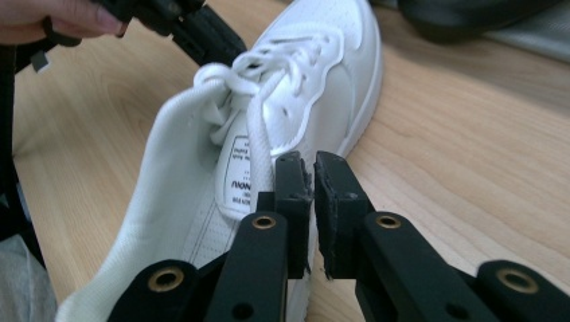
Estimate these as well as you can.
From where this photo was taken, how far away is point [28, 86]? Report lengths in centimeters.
around 38.0 centimeters
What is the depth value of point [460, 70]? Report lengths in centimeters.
around 21.7 centimeters
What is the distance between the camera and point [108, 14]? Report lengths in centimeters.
around 16.4 centimeters
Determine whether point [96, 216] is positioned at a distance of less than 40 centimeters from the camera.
yes
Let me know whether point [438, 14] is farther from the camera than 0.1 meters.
yes
